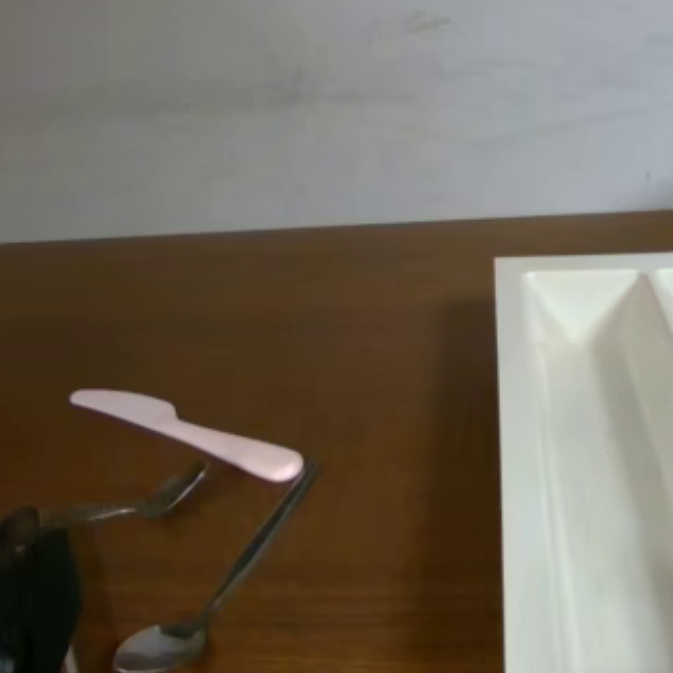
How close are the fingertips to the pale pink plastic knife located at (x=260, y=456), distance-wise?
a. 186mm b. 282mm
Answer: b
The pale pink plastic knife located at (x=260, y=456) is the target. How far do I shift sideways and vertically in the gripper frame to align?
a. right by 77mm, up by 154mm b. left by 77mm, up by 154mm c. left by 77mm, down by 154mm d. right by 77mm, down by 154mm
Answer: c
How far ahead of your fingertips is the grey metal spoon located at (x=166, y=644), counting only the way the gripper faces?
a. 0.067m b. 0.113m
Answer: b
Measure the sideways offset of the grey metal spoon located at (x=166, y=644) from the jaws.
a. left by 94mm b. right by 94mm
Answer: a
